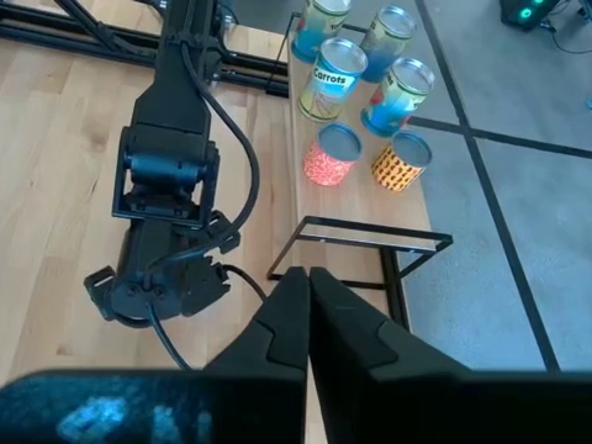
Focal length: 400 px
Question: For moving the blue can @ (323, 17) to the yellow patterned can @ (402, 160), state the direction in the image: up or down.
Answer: Down.

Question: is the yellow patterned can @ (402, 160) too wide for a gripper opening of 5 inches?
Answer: Nope.

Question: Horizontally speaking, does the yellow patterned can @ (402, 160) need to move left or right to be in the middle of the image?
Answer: Left.

